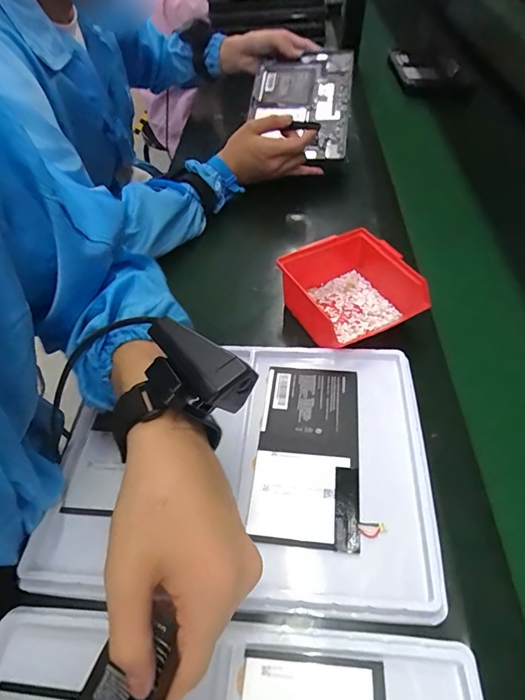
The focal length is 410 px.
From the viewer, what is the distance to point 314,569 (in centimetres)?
30.2

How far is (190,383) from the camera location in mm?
231

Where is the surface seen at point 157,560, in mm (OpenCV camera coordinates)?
(-52, 104, 199)

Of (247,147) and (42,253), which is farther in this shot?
(247,147)

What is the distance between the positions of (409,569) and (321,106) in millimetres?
710

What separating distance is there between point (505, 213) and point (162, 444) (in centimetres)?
99.6

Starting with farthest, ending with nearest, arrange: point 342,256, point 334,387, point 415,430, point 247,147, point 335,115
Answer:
point 335,115
point 247,147
point 342,256
point 334,387
point 415,430

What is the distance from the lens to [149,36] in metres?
0.831

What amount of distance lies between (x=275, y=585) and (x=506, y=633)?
16.9 centimetres

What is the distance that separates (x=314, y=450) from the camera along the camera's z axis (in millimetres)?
363

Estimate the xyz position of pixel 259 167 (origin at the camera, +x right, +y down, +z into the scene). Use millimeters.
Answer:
(-4, -273, 625)

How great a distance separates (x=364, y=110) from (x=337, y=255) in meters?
0.487

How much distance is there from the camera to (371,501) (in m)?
0.331

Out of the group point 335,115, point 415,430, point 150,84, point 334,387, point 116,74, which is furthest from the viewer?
point 150,84

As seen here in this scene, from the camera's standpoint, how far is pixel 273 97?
2.379 feet

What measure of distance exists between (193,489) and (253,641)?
132 mm

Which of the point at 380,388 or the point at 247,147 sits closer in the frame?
the point at 380,388

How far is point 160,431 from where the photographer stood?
0.237 m

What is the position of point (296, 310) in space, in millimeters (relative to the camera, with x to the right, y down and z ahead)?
(39, -45, 475)

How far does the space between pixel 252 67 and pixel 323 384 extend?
663 mm

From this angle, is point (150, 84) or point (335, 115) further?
point (150, 84)

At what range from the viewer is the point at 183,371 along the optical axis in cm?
23.6

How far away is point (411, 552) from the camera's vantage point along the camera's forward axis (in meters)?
0.303
